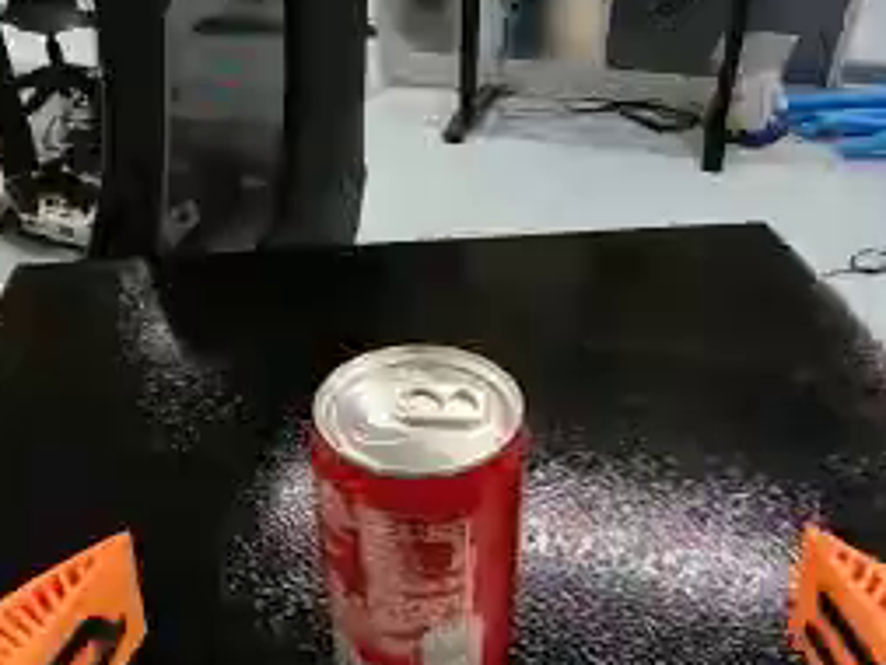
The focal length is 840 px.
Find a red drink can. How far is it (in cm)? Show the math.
Pixel: (414, 554)
Opposite edges: (316, 533), (520, 533)
Span in pixels = 520 - 316 = 204 px
Real span ≈ 5.6 cm
Distance from the camera = focal length · real span / span in pixels = 840 · 5.6 / 204 = 23.1 cm
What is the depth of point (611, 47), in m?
3.16
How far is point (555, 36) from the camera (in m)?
3.19
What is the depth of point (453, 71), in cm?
343.4
